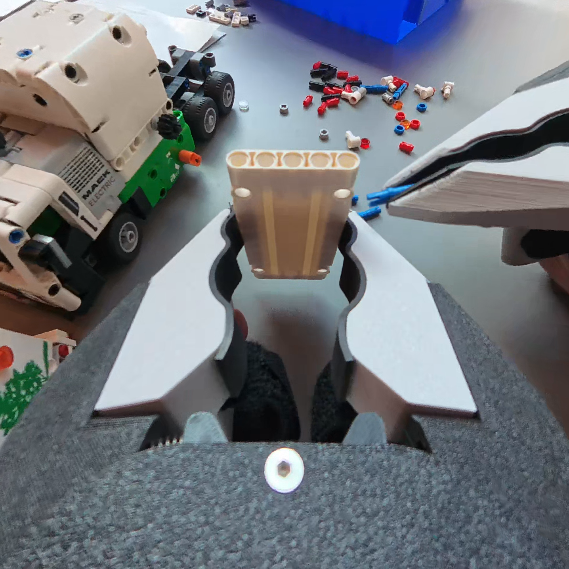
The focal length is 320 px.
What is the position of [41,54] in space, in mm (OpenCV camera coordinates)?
(-99, -94, 121)

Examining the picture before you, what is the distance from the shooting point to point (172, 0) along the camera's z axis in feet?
1.09

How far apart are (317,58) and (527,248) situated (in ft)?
0.88

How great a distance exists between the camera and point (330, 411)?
159 mm

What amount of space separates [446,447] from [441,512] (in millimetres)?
13

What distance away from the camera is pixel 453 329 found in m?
0.08

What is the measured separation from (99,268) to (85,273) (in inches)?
1.40

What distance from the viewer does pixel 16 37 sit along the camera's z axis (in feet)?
0.41

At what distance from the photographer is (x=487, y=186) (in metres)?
0.09

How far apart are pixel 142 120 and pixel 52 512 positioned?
164 millimetres

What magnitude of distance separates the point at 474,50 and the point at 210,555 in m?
0.41

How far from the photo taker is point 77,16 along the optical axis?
0.13 meters

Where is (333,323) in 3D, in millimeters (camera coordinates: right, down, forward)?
(27, 20, 177)

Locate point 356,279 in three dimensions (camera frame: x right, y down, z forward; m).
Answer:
(0.022, -0.002, 0.098)

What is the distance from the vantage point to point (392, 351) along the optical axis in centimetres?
7.6

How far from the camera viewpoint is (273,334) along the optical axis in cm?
17.5

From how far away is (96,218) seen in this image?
153 millimetres

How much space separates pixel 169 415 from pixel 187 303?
30mm
